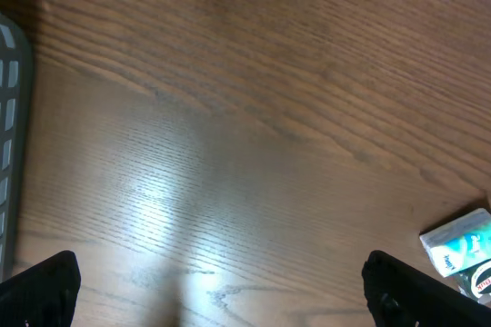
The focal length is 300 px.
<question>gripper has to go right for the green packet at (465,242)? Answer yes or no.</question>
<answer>yes</answer>
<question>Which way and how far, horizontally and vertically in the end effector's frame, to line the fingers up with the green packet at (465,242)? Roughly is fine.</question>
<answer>right by 28cm / down by 15cm</answer>
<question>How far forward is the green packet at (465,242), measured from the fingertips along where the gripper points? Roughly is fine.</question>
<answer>18cm</answer>
